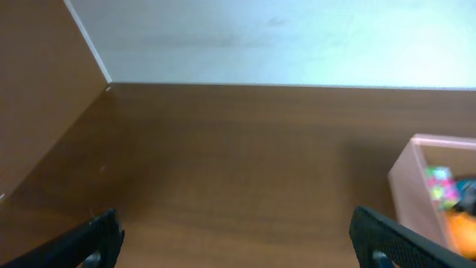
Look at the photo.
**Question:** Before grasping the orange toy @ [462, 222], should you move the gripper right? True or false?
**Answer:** true

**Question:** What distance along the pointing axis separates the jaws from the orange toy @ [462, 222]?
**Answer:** Something like 15.4 centimeters.

